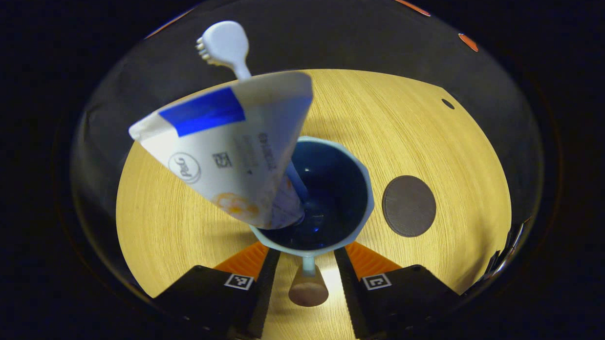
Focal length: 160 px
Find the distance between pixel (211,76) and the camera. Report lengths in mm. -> 309 millimeters
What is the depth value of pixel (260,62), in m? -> 0.306 meters
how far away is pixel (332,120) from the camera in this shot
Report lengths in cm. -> 30.8 centimeters
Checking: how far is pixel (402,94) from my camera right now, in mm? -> 372 millimeters
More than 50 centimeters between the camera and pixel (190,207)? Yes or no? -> no
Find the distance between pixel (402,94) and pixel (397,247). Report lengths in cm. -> 49.2 centimeters
